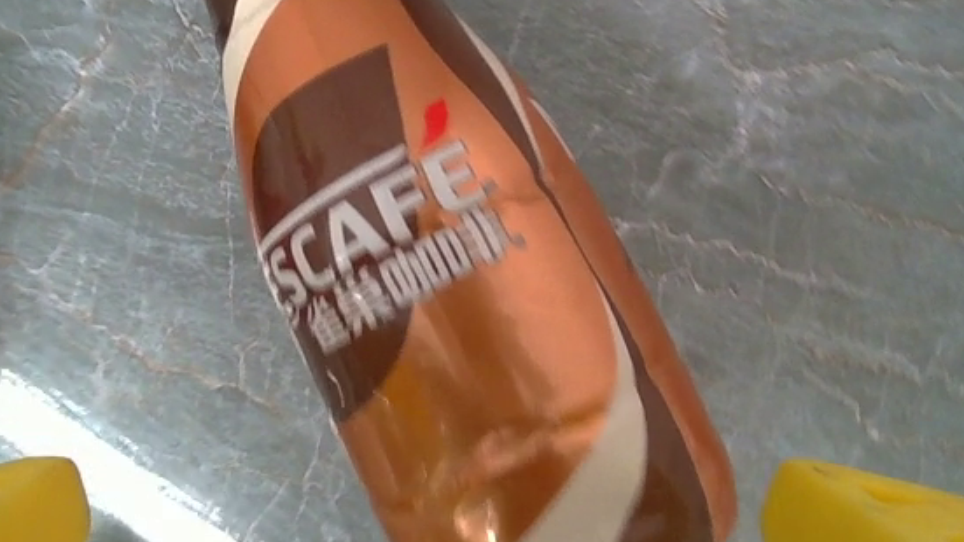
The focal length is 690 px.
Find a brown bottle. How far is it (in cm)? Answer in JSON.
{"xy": [537, 453], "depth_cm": 9.4}
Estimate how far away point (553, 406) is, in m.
0.094
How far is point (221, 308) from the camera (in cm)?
15.6
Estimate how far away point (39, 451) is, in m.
0.159
